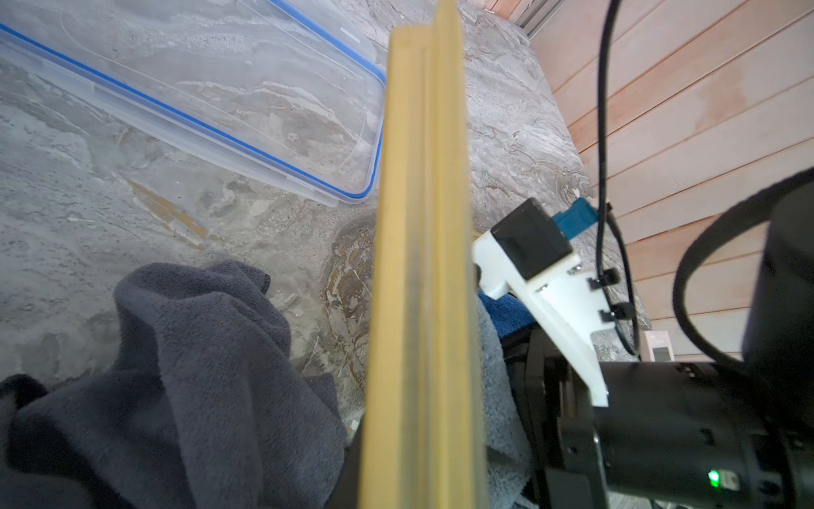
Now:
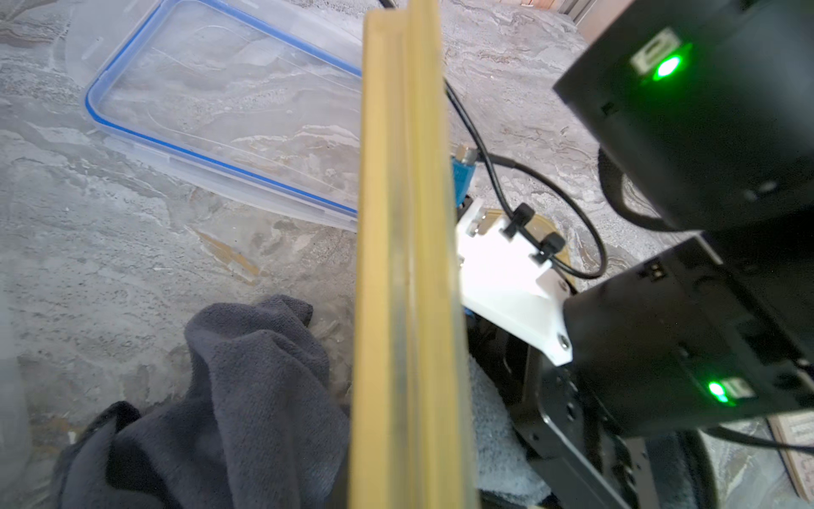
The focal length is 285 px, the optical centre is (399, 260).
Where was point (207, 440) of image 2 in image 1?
[145, 416]
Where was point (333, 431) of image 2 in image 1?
[296, 402]
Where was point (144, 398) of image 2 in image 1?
[52, 374]
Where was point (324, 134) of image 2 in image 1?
[287, 95]
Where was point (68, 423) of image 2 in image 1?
out of view
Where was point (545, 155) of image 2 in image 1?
[499, 153]
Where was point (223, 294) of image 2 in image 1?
[161, 256]
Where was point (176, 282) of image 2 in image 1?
[99, 237]
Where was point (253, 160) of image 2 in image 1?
[203, 109]
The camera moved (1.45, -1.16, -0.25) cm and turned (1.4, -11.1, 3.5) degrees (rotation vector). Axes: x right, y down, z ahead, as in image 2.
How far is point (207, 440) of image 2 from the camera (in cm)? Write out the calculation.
In image 1: (145, 416)
Lens distortion: small, but non-square pixels can throw off triangulation
Depth by eye ~ 13.2 cm
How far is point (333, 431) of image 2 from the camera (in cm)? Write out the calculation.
In image 1: (296, 402)
Lens distortion: small, but non-square pixels can throw off triangulation
Depth by eye ~ 14.0 cm
